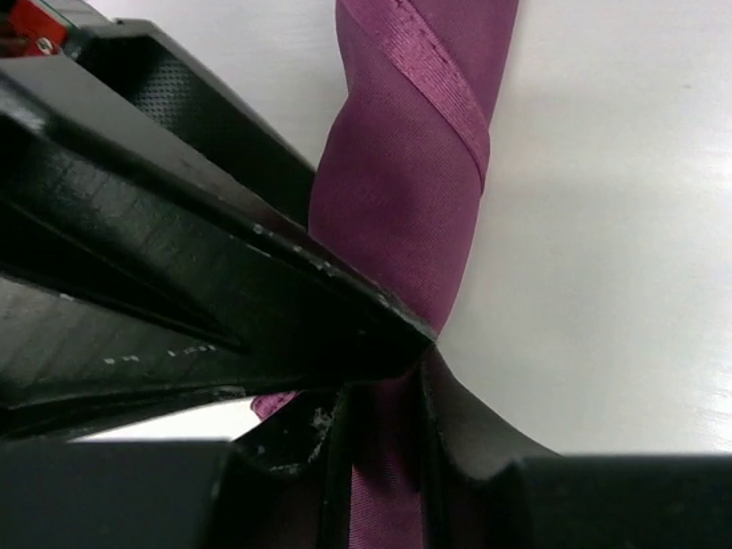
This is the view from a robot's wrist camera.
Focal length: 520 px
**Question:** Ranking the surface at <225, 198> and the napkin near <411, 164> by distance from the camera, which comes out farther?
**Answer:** That would be the napkin near <411, 164>.

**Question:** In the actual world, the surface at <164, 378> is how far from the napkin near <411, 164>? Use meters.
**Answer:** Around 0.065 m.

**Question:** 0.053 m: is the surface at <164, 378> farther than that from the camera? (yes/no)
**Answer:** yes

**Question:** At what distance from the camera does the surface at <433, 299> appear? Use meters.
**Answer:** The depth is 0.120 m.

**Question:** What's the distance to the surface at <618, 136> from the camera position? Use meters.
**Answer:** Estimated at 0.119 m.

